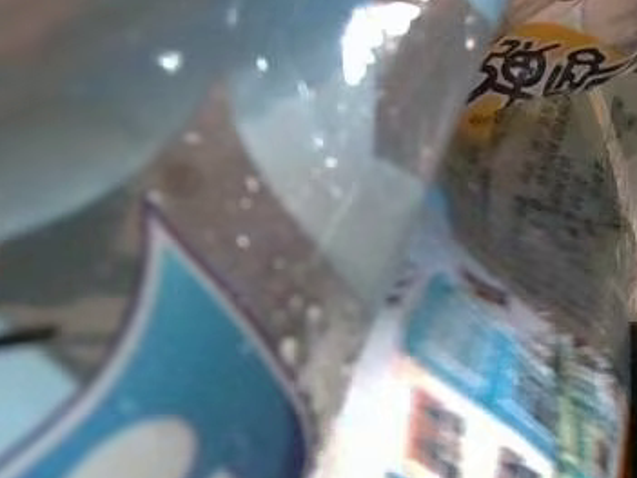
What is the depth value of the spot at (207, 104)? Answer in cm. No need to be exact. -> 7
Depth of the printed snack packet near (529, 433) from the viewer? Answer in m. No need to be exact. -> 0.06
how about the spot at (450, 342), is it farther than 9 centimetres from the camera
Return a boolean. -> false
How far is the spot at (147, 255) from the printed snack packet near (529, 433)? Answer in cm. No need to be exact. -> 4
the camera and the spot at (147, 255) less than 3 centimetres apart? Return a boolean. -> false
